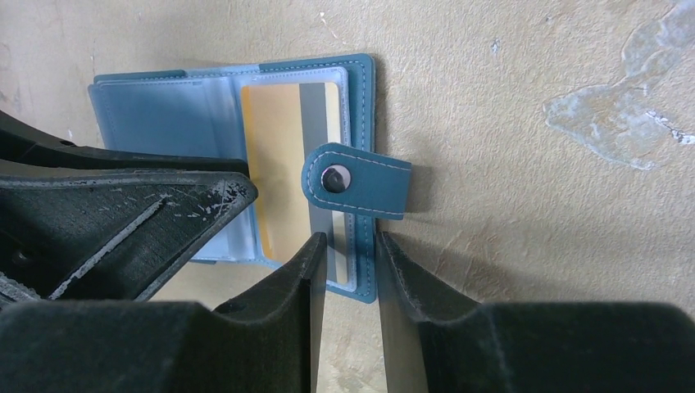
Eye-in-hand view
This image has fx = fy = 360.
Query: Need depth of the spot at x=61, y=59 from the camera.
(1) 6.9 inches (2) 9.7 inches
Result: (2)
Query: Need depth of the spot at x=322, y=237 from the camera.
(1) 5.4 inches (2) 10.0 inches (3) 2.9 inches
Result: (1)
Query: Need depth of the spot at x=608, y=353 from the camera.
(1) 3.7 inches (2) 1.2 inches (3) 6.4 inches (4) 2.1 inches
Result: (2)
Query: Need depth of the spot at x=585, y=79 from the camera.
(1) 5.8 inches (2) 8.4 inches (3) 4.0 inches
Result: (3)
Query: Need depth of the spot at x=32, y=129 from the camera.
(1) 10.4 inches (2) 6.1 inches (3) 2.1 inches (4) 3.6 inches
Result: (2)
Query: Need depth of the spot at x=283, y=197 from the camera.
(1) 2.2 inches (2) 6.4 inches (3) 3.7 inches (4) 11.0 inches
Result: (2)
